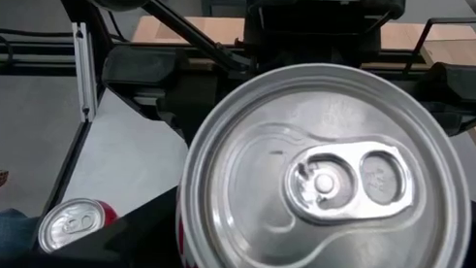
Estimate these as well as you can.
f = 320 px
fingertips to the red can at (323,211):
48 millimetres
